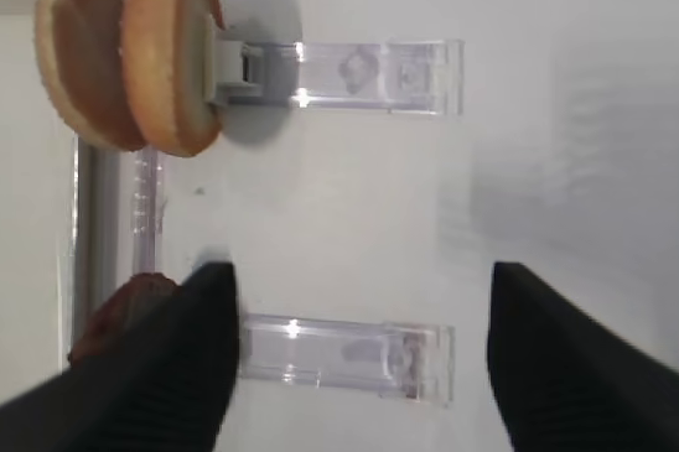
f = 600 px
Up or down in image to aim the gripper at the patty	Down.
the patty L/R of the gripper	Left.
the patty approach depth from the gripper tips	0.117 m.
